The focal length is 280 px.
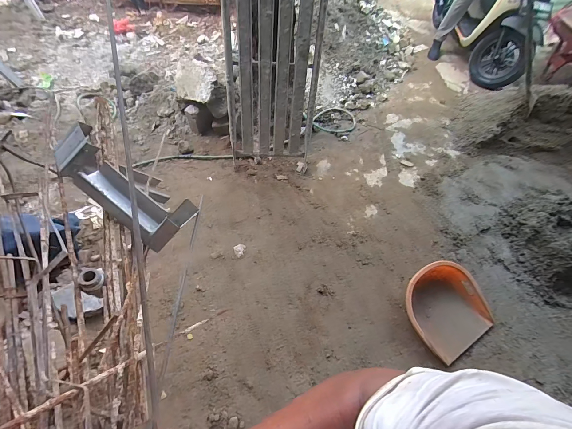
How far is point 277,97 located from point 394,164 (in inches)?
40.44

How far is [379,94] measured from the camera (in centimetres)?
261.5

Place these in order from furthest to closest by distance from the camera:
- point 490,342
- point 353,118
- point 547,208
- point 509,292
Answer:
1. point 353,118
2. point 547,208
3. point 509,292
4. point 490,342

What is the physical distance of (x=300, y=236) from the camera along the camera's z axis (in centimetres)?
171.8

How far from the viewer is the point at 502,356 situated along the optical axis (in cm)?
134.1

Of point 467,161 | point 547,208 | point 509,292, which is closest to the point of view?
point 509,292

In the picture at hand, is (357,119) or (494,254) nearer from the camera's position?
(494,254)

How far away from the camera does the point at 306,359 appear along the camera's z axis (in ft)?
4.33

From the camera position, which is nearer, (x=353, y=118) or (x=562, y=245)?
(x=562, y=245)

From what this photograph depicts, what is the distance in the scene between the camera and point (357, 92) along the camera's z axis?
8.285 ft

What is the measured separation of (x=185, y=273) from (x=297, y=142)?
3.522 ft

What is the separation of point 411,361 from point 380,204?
954 mm

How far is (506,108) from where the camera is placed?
2.24m

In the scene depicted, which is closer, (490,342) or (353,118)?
(490,342)

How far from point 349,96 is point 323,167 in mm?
865

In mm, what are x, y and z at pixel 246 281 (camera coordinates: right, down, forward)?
(-215, 361, 1519)

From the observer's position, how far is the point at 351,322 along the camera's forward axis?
1435mm

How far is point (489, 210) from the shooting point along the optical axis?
185.2cm

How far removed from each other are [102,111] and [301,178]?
1667mm

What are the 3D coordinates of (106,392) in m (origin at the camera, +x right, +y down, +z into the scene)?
(-0.253, 0.251, 0.391)

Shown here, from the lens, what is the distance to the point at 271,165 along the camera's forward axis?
6.758 feet

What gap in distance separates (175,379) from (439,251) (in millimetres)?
1574

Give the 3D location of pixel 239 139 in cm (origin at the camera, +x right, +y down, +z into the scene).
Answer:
(-31.6, -50.8, 190.8)
